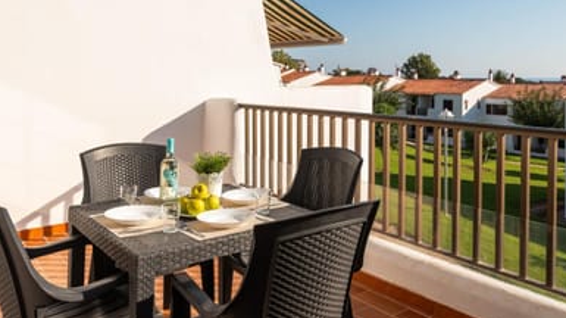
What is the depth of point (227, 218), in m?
2.172
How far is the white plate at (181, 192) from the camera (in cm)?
258.8
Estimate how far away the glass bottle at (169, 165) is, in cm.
239.5
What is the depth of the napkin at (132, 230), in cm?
206.7
